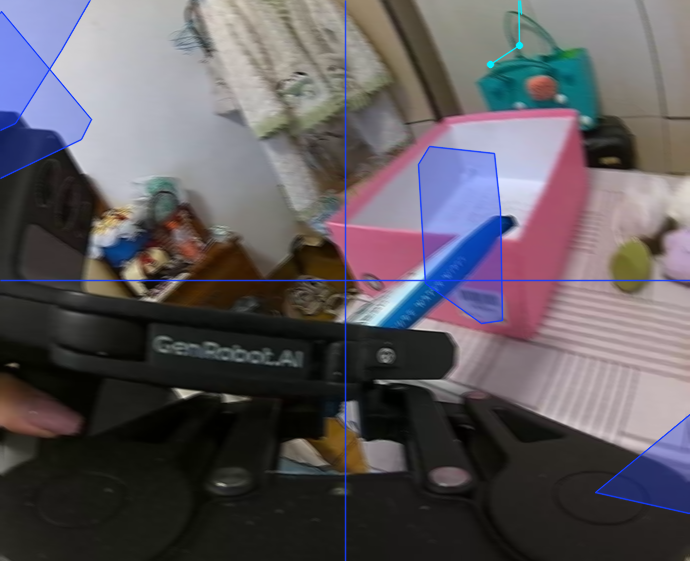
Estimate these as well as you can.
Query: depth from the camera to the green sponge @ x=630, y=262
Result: Approx. 0.252 m.
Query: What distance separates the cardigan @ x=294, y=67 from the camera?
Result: Approx. 1.052 m.
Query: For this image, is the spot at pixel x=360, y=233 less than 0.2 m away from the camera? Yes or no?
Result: No.
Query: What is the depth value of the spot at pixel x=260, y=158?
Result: Approx. 1.718 m.
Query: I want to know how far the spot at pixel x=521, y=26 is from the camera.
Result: Approx. 0.809 m.
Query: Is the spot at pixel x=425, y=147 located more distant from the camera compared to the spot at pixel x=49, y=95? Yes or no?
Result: No.
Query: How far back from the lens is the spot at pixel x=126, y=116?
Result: Approx. 1.267 m.
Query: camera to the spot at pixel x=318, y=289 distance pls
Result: Approx. 1.673 m.
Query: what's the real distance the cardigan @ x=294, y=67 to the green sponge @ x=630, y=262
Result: Approx. 1.127 m.
